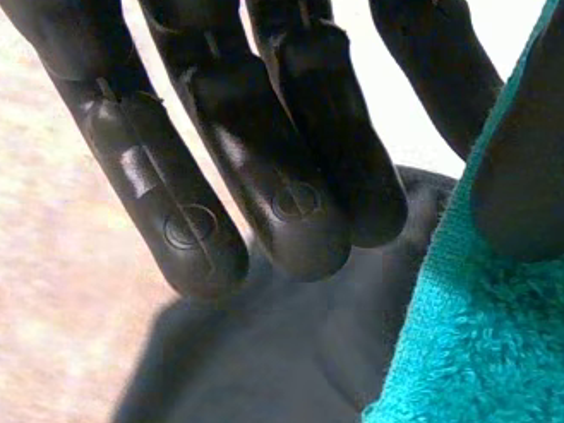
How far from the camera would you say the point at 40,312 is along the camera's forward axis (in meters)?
0.538

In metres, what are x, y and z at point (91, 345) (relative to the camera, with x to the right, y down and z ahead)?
(-0.148, 0.106, 0.548)

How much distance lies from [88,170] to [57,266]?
0.251 ft

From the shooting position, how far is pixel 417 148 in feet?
1.323

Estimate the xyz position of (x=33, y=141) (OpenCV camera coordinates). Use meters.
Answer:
(-0.176, -0.049, 0.525)

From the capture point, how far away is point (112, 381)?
0.554m

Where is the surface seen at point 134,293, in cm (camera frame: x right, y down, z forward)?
(-11.5, 6.6, 55.1)

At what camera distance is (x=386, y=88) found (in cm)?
49.3

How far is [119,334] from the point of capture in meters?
0.551

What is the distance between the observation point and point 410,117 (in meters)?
0.431

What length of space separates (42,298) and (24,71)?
0.544 feet

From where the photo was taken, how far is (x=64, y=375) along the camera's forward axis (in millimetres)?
546

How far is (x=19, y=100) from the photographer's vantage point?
20.50 inches

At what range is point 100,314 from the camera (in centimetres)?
54.7
